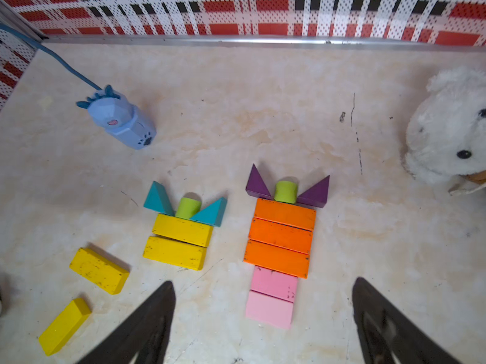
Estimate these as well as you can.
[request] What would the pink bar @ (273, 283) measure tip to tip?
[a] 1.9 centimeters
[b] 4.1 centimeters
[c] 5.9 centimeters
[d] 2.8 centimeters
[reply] c
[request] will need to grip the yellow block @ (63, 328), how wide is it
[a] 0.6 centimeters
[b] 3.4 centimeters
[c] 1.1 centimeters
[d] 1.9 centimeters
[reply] b
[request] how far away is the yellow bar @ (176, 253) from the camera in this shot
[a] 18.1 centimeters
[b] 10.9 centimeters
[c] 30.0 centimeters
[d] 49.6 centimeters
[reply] c
